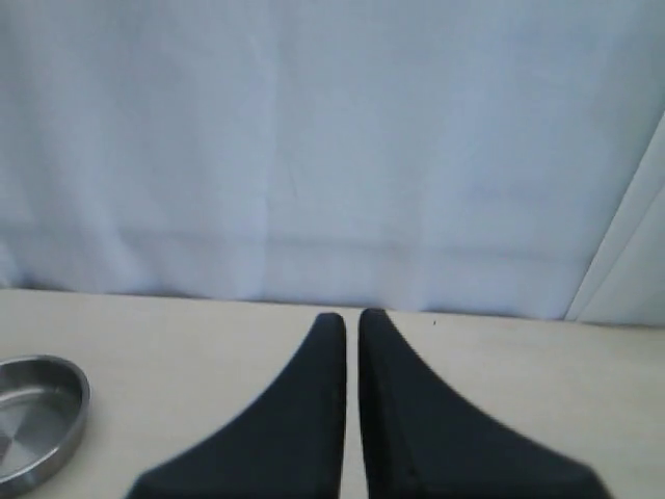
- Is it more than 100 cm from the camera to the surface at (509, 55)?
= nope
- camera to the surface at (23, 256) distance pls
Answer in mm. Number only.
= 809
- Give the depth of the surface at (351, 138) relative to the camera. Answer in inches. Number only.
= 26.5
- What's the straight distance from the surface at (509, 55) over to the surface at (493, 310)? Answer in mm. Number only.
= 399
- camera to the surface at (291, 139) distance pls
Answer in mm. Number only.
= 677
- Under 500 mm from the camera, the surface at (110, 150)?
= nope
